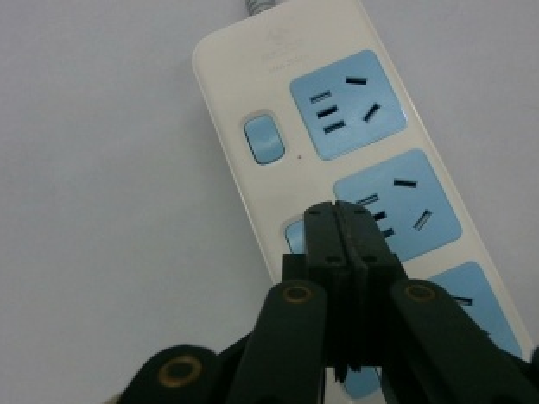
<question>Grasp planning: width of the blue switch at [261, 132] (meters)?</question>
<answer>0.011 m</answer>
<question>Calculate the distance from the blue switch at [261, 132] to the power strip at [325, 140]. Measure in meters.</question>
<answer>0.024 m</answer>
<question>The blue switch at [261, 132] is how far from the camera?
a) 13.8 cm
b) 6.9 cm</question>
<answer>a</answer>
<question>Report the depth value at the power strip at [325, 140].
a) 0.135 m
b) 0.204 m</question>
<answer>a</answer>
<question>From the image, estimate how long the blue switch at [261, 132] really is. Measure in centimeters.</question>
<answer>1.7 cm</answer>
